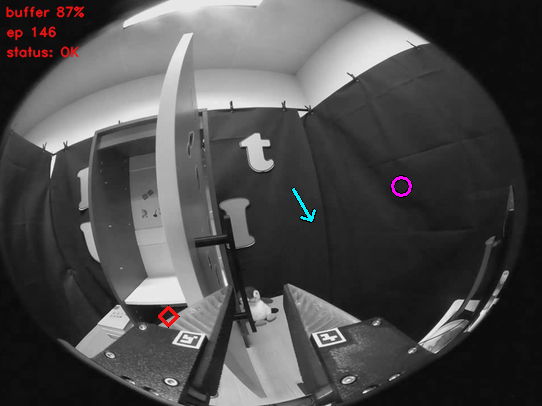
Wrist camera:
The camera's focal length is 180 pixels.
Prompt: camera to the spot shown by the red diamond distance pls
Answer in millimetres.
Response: 533 mm

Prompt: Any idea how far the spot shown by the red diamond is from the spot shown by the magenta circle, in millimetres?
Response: 1196 mm

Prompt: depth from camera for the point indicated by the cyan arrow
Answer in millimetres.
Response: 1167 mm

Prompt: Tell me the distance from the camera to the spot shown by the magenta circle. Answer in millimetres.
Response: 688 mm

